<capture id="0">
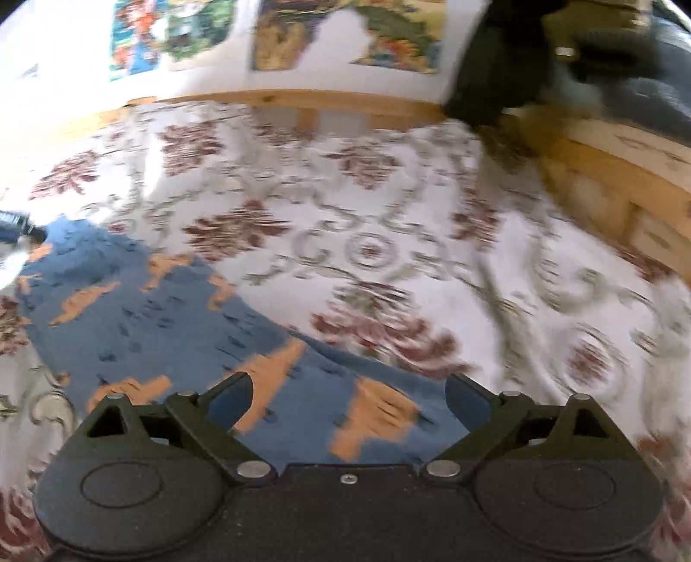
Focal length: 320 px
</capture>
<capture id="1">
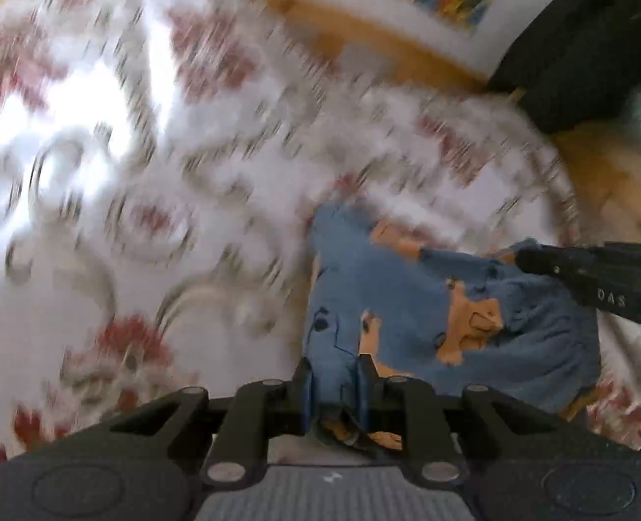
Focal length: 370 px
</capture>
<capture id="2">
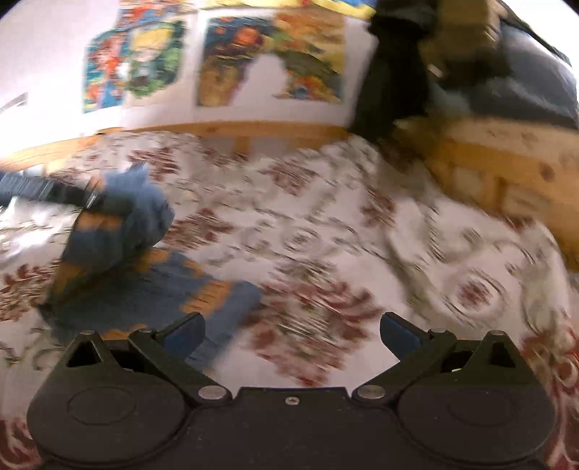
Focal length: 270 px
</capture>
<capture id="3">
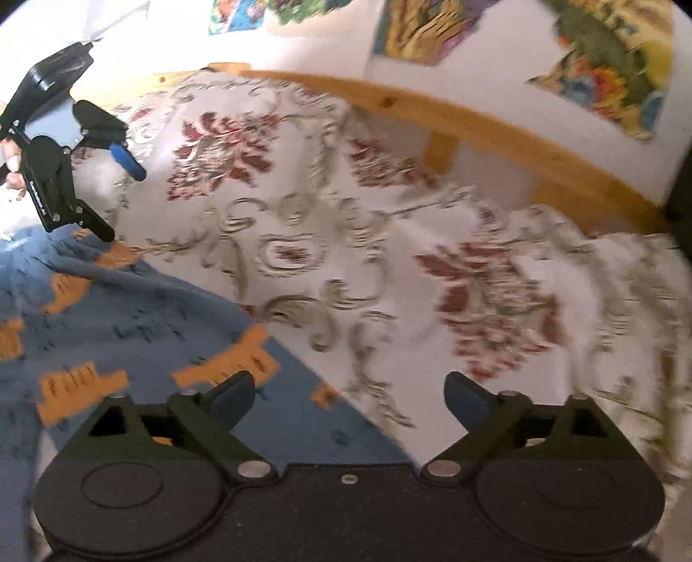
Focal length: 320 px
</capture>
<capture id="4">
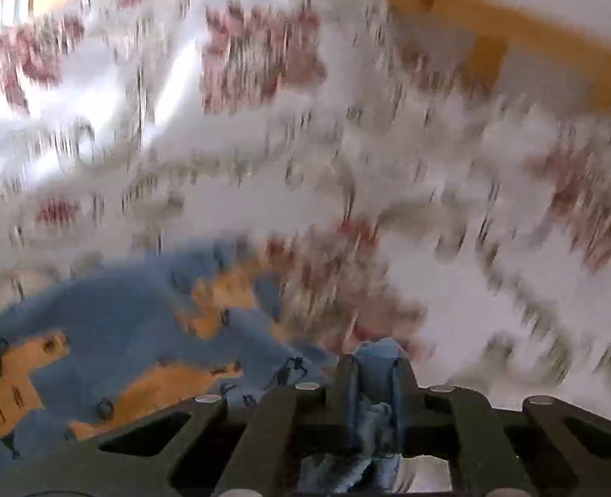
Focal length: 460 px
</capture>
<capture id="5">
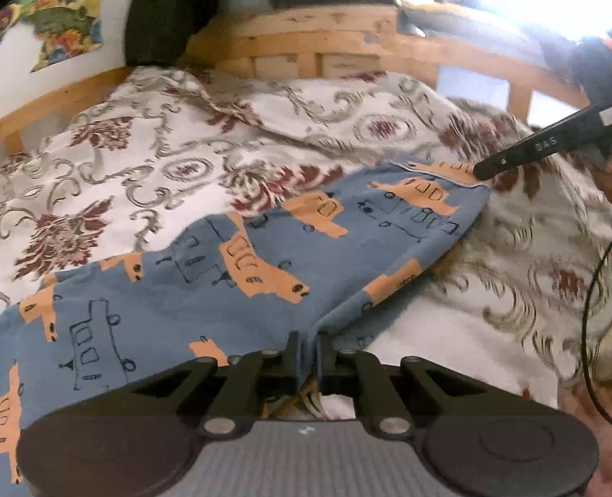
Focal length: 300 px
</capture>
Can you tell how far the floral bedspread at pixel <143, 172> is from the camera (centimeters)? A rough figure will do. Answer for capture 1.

26

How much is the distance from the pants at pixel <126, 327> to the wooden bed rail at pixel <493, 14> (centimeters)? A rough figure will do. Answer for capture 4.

61

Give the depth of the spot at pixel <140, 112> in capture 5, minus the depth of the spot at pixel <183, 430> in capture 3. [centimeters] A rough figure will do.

44

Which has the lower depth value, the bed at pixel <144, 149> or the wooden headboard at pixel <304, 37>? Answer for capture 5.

bed

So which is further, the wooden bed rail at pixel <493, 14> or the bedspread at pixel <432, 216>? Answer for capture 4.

wooden bed rail

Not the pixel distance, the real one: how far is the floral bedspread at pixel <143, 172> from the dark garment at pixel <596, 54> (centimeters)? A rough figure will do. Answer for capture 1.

73

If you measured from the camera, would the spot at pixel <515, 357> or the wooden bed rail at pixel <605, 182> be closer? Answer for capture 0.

spot at pixel <515, 357>

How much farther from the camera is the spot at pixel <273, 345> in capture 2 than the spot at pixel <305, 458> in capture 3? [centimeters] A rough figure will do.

4

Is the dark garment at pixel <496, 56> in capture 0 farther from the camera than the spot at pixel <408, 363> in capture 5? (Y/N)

Y

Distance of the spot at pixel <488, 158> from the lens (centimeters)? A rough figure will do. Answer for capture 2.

43

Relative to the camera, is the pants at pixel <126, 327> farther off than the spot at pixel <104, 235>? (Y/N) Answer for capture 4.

N

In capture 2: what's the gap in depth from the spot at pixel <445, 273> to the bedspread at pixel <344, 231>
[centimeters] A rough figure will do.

18

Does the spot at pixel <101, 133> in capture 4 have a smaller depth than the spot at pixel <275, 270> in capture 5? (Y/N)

N

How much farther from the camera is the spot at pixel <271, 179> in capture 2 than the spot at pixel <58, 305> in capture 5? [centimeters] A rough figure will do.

45

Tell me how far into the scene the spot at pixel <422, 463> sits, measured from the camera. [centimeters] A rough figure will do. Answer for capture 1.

6

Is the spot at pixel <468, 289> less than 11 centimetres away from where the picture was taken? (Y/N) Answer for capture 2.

N

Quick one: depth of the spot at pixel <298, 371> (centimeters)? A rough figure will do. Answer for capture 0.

23

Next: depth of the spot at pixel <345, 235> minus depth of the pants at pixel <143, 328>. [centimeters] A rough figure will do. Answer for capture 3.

7

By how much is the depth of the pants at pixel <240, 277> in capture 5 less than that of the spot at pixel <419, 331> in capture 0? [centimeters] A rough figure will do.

7

